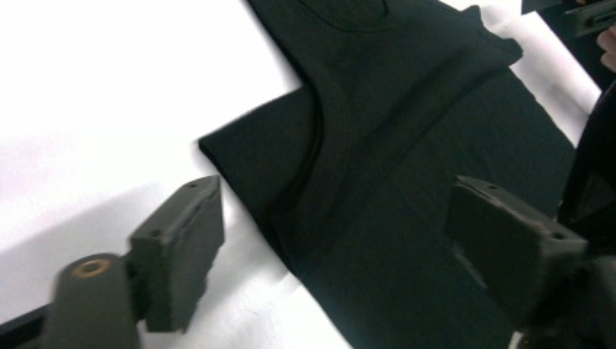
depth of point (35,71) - 13.2cm
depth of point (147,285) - 6.7cm
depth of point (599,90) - 49.1cm
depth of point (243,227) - 14.8cm
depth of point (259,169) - 16.1cm
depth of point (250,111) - 17.4cm
